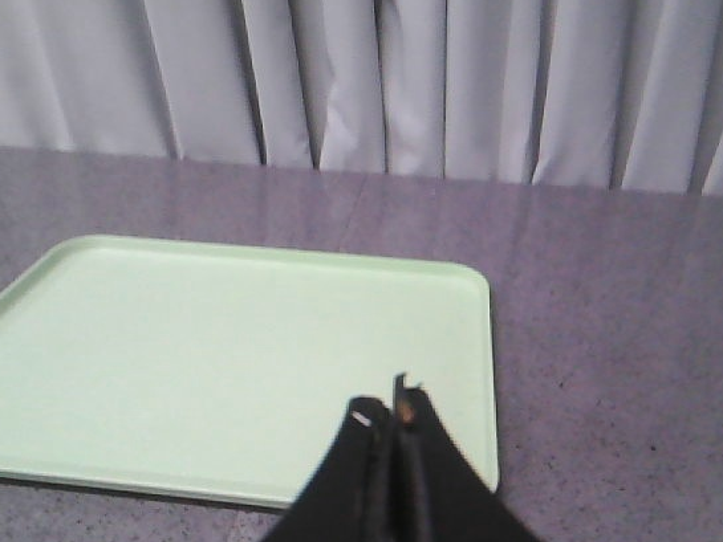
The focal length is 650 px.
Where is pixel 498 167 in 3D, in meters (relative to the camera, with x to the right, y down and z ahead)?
(0.162, -0.123, 0.771)

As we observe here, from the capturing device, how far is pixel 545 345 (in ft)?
1.604

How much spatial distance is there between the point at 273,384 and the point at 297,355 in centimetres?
3.3

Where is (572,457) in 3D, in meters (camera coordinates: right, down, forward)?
(0.127, 0.113, 0.394)

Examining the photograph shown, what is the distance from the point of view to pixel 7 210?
2.226 feet

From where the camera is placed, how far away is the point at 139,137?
0.810m

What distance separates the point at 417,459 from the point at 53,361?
43.7cm

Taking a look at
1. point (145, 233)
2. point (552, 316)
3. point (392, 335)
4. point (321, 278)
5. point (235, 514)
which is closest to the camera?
point (235, 514)

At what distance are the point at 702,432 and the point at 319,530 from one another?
41.1 cm

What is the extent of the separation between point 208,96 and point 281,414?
18.39 inches

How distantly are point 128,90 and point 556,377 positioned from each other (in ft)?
1.957

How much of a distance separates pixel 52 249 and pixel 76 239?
23mm

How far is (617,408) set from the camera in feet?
1.411

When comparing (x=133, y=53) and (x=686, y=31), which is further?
(x=133, y=53)

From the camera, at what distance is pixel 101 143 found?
82.5 cm

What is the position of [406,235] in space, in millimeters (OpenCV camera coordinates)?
(44, -35, 641)

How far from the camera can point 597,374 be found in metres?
0.461

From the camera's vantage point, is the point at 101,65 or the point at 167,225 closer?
the point at 167,225

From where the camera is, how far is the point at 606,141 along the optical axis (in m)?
0.721

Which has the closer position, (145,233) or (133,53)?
(145,233)

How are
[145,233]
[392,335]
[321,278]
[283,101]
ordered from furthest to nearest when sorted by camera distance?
1. [283,101]
2. [145,233]
3. [321,278]
4. [392,335]

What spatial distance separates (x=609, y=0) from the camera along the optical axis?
64.3 cm

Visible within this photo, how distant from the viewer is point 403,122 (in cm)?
75.1
